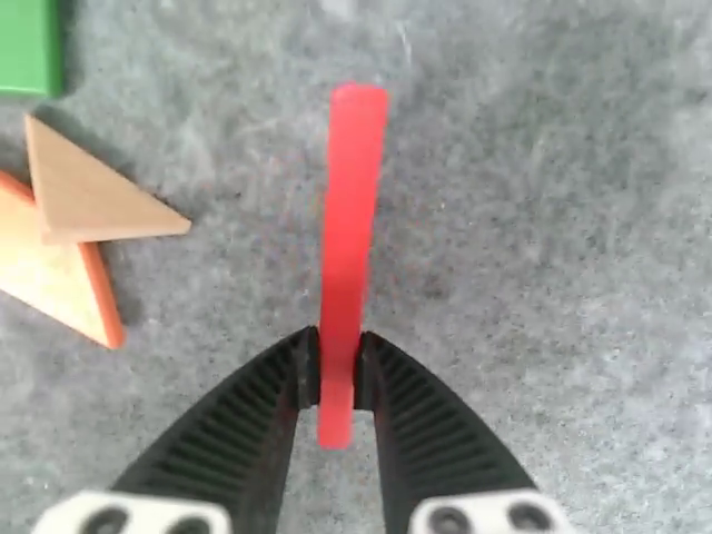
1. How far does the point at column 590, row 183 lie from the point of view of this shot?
Somewhere near 150 mm.
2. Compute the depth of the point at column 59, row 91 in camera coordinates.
127 mm or so.
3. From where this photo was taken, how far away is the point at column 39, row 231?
It's roughly 128 mm from the lens.
